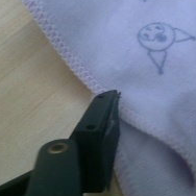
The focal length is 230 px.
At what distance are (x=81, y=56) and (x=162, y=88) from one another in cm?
4.2

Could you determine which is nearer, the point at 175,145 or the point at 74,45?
the point at 175,145

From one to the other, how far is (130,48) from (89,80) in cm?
3.0

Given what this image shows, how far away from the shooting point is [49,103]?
0.125 meters

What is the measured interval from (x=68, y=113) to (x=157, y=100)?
48mm

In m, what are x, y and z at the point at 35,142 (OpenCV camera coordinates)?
(-0.029, 0.021, 0.117)

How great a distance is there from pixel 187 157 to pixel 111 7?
9.4 centimetres

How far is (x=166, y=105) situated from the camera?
98mm

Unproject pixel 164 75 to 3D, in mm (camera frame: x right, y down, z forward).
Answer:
(32, -11, 107)

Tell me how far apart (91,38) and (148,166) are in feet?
0.235

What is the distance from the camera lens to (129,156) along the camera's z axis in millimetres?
93

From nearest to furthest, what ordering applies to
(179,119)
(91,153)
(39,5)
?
(91,153)
(179,119)
(39,5)

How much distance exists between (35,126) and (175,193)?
0.242 feet

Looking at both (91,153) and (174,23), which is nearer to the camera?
(91,153)

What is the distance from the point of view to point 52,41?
0.114 meters

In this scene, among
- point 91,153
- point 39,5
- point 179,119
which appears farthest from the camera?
point 39,5

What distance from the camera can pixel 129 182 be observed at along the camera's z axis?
0.088 metres

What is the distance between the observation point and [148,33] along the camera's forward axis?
4.79 inches

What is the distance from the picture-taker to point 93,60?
0.375 feet

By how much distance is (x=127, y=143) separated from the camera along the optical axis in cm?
9.6

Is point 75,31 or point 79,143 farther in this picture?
point 75,31

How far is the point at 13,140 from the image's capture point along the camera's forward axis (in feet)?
0.387

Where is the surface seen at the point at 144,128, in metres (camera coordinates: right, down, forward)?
(0.019, 0.013, 0.093)
